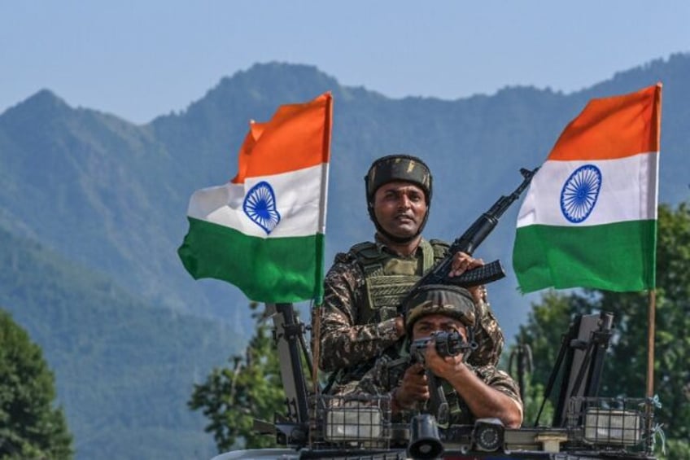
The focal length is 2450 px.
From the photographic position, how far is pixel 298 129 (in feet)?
53.5

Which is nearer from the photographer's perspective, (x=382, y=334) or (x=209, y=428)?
(x=382, y=334)

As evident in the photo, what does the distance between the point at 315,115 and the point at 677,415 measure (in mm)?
51608

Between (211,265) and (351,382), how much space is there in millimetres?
1256

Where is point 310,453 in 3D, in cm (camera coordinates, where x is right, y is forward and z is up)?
(-20, 1384, -127)

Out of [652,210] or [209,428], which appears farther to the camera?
[209,428]

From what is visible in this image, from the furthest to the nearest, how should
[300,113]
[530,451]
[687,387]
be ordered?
[687,387] > [300,113] > [530,451]

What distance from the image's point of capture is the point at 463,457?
13617mm

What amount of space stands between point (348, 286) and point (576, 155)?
182 cm

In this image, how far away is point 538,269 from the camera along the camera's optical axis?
16.6 meters

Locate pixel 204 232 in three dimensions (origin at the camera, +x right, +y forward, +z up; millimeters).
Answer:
(-934, 16266, -16)

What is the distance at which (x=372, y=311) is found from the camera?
53.5ft

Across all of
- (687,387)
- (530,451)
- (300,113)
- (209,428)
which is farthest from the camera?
(209,428)

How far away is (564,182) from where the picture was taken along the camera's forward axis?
54.4 feet

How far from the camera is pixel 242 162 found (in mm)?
16422

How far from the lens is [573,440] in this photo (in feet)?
46.3

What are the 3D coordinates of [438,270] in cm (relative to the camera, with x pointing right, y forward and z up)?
(60, 1588, -26)

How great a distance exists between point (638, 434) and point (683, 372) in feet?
178

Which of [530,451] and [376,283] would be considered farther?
[376,283]

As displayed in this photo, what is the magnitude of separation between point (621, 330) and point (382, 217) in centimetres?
5493

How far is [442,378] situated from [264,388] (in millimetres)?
64796

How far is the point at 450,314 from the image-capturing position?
565 inches

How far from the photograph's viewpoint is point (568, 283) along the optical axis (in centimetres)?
1631
